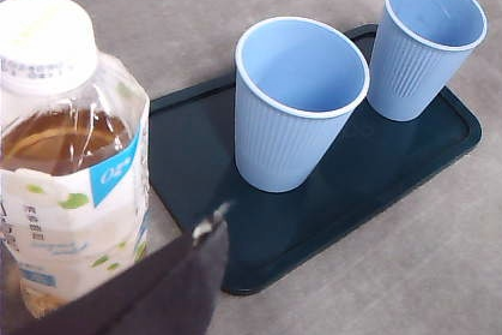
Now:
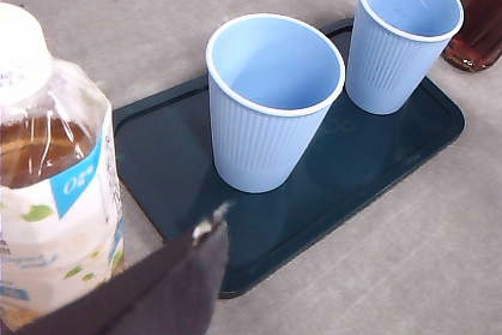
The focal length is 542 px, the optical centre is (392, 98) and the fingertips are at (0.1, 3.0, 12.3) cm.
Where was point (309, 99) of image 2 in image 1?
[334, 102]
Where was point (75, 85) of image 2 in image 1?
[116, 79]
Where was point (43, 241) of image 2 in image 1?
[76, 229]
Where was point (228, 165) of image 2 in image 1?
[249, 163]
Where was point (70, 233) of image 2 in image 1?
[101, 222]
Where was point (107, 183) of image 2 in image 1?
[139, 175]
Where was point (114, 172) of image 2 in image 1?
[146, 165]
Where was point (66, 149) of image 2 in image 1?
[106, 140]
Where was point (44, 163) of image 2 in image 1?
[85, 153]
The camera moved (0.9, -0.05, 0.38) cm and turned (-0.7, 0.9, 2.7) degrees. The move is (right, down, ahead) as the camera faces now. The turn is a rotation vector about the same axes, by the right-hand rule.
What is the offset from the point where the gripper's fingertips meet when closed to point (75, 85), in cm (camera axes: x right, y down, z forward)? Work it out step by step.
Match in image 1: (116, 79)
Lens distortion: small
Without the rotation = (116, 79) rotated by (0.7, -0.9, -2.7) degrees = (104, 86)
Disparity in x = 104 - 75 = 29 px
Pixels from centre = 104 - 392 = -288 px
Depth = (focal length * move right - pixels from centre * move ahead) / disparity = (542 * 0.9 - (-288) * 0.38) / 29 = (487.8 - (-109.44)) / 29 = 597.24 / 29 = 20.6 cm
Right of the camera = (x - centre x) * depth / focal length = (75 - 392) * 20.6 / 542 = -12.0 cm
Down from the camera = (y - centre y) * depth / focal length = (85 - 98) * 20.6 / 542 = -0.5 cm
Offset = (right, down, depth) - fingertips = (-12.0, -0.5, 20.6) - (0.1, 3.0, 12.3) = (-12.1, -3.5, 8.3) cm
Would the fingertips close on that exact spot? no
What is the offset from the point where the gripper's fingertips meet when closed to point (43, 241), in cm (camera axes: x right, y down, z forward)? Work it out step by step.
Match in image 1: (76, 229)
Lens distortion: small
Without the rotation = (76, 229) rotated by (0.7, -0.9, -2.7) degrees = (72, 238)
Disparity in x = 72 - 43 = 29 px
Pixels from centre = 72 - 392 = -320 px
Depth = (focal length * move right - pixels from centre * move ahead) / disparity = (542 * 0.9 - (-320) * 0.38) / 29 = (487.8 - (-121.6)) / 29 = 609.4 / 29 = 21.0 cm
Right of the camera = (x - centre x) * depth / focal length = (43 - 392) * 21.0 / 542 = -13.5 cm
Down from the camera = (y - centre y) * depth / focal length = (241 - 98) * 21.0 / 542 = 5.5 cm
Offset = (right, down, depth) - fingertips = (-13.5, 5.5, 21.0) - (0.1, 3.0, 12.3) = (-13.6, 2.5, 8.7) cm
Would the fingertips close on that exact spot? no
